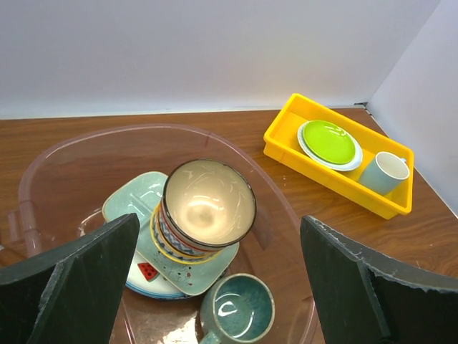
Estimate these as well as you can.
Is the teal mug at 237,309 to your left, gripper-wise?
no
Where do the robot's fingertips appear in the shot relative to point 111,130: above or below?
below
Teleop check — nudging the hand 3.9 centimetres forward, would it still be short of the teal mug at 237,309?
yes
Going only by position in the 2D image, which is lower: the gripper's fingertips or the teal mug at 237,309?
the teal mug at 237,309
